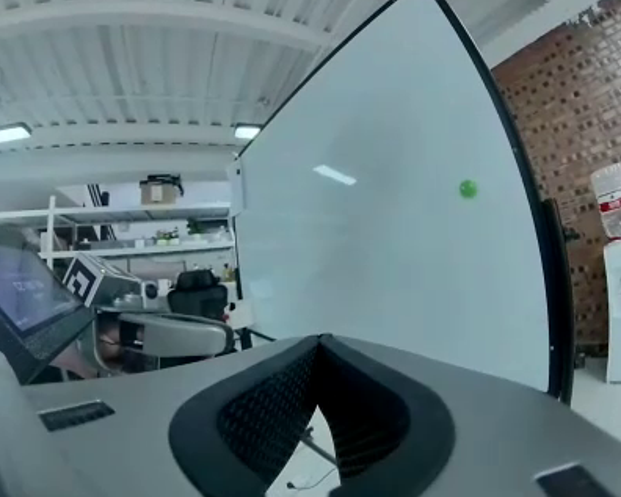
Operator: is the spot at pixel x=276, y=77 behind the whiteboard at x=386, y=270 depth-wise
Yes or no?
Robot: yes
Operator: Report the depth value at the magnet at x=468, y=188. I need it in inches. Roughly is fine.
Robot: 14 inches
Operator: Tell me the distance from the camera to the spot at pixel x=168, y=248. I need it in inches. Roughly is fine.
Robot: 89 inches
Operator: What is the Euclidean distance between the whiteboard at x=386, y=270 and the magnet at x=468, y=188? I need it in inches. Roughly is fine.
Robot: 9 inches
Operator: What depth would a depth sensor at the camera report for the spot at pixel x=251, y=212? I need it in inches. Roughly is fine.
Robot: 40 inches
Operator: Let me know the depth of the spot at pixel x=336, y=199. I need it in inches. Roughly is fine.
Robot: 24 inches
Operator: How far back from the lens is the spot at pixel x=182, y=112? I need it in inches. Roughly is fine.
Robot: 87 inches
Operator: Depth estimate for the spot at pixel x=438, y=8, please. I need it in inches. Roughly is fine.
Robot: 12 inches
